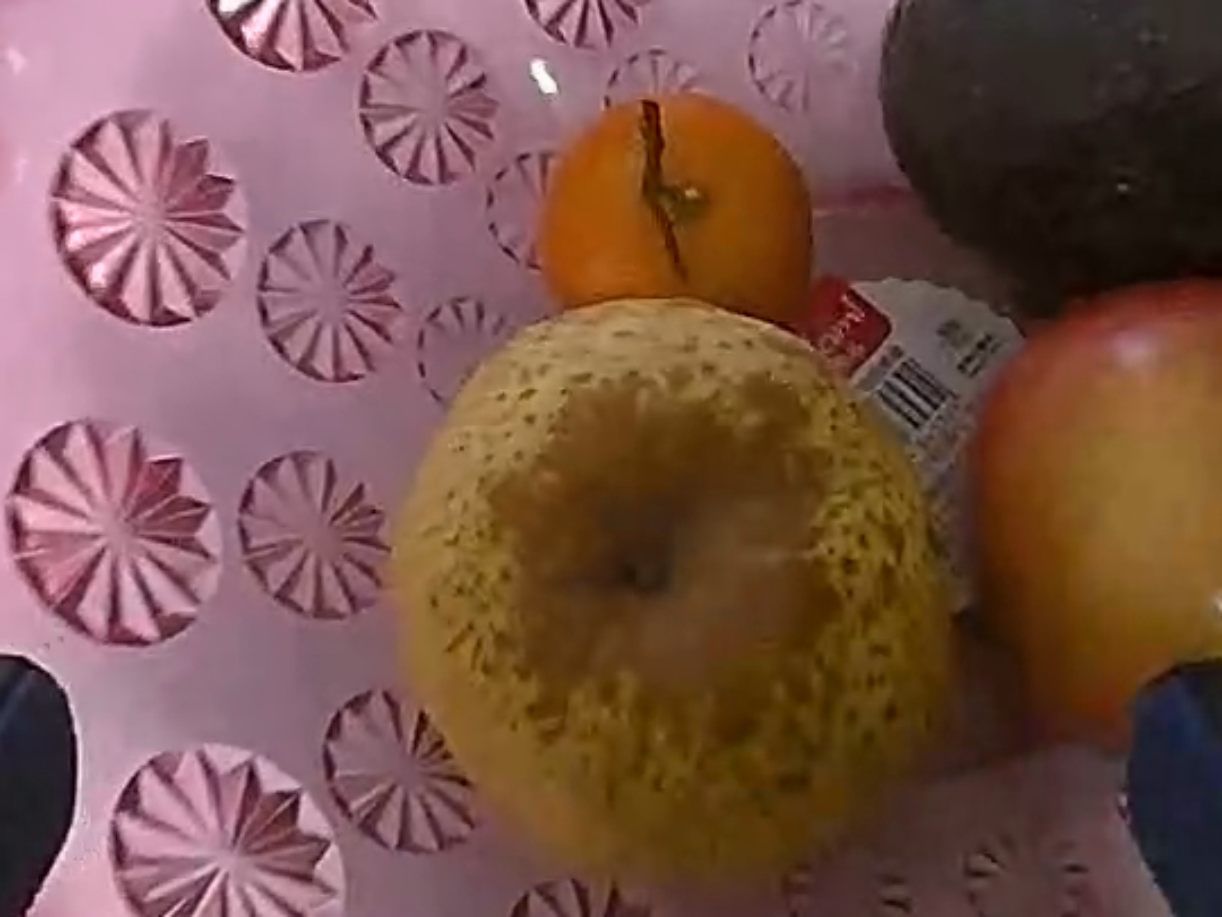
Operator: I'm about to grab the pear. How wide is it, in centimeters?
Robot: About 6.1 cm.
